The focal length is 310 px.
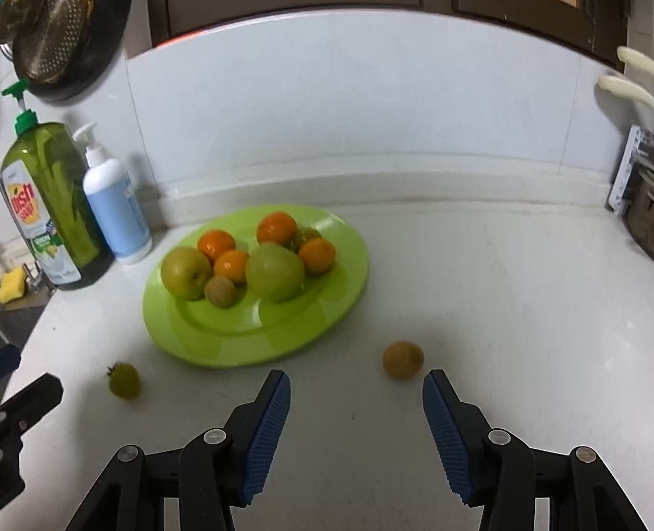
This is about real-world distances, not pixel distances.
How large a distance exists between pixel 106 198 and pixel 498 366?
423 mm

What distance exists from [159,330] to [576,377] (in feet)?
1.144

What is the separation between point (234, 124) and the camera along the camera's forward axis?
1.122ft

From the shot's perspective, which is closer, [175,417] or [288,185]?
[175,417]

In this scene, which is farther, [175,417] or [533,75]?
[533,75]

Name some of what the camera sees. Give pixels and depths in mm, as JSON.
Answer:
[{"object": "green plate", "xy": [346, 273], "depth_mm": 271}, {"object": "small green tomato", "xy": [123, 380], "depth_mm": 196}, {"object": "small brown-yellow fruit", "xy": [402, 359], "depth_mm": 194}]

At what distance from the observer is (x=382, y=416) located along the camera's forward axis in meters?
0.185

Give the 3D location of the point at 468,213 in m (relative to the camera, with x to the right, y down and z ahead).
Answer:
(0.178, -0.069, 0.368)

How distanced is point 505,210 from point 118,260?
519 millimetres

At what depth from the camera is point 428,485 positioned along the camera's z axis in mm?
144

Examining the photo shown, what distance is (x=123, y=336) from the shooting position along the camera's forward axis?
0.849ft

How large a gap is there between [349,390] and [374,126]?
29.8cm

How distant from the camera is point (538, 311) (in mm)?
235

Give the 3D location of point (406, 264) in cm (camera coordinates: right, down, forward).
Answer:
(7.8, -0.1, 30.0)

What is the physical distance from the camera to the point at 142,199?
0.391 metres

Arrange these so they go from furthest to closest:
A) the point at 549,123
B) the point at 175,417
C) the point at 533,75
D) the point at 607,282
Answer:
the point at 549,123 > the point at 533,75 > the point at 607,282 > the point at 175,417

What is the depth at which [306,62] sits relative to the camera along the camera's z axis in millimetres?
298

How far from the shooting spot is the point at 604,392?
16.0cm
